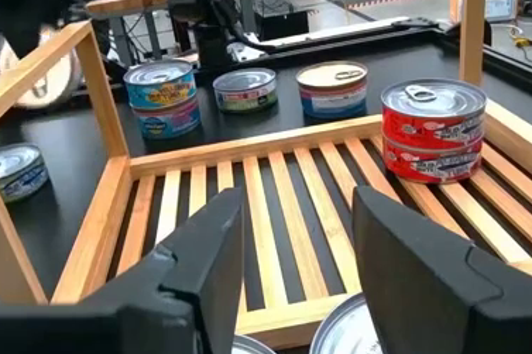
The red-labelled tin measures 8 cm across.
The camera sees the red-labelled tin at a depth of 38 cm.
